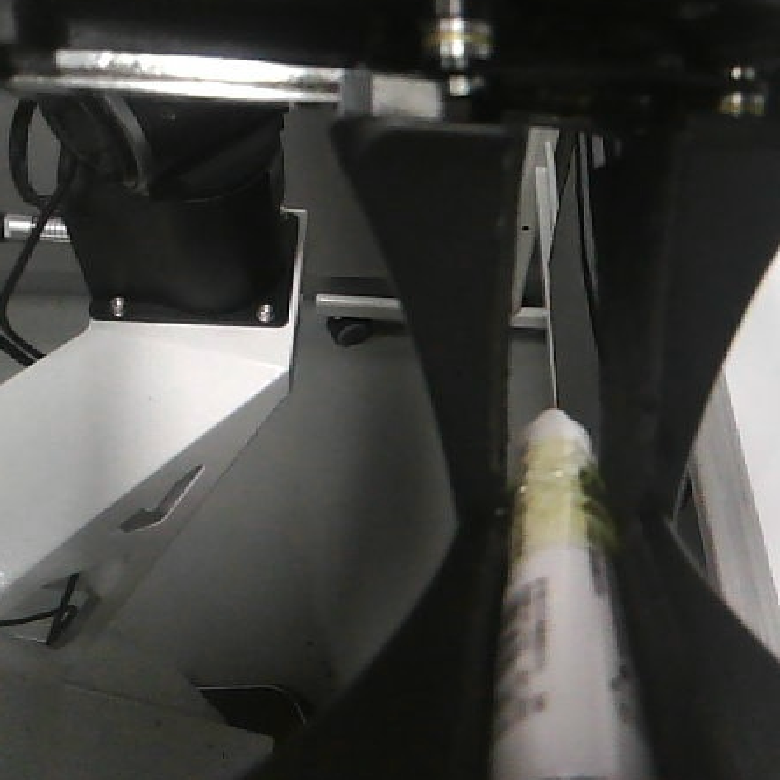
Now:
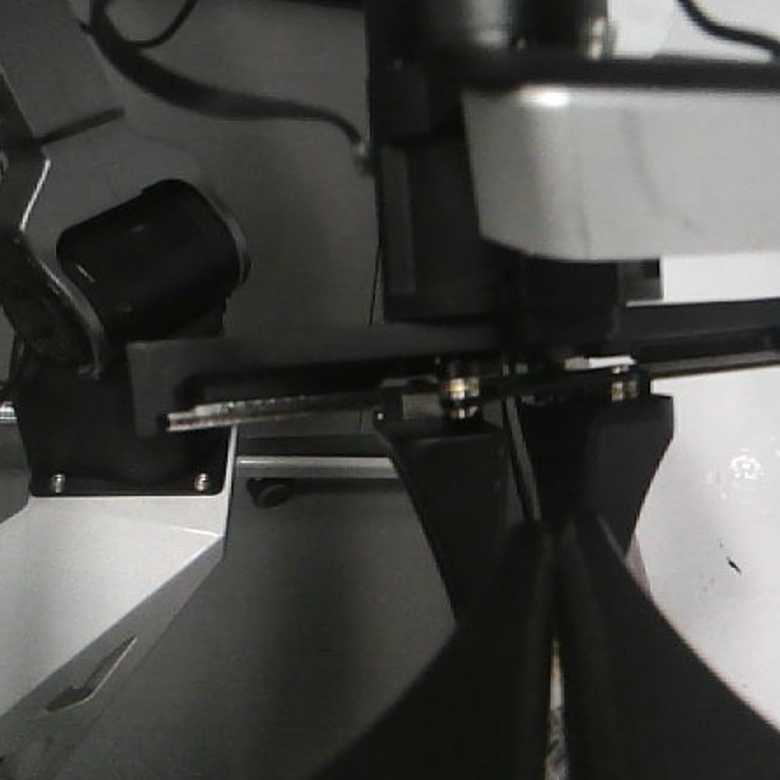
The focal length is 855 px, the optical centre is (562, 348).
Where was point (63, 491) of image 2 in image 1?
[124, 315]
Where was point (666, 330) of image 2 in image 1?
moved
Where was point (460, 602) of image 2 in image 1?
moved
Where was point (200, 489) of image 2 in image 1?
[264, 321]
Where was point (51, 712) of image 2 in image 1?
[125, 532]
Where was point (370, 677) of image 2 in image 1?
[445, 512]
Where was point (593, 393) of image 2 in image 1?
moved
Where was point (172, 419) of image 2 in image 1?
moved
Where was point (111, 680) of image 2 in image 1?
[182, 507]
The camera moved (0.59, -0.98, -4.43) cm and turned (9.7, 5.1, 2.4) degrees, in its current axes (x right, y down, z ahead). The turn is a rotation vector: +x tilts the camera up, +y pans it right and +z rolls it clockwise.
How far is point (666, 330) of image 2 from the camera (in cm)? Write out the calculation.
Same point in image 1: it moved, so can't triangulate
Depth by eye ≈ 20.6 cm
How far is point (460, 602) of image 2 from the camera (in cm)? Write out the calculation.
Same point in image 1: it moved, so can't triangulate
Depth by eye ≈ 19.1 cm
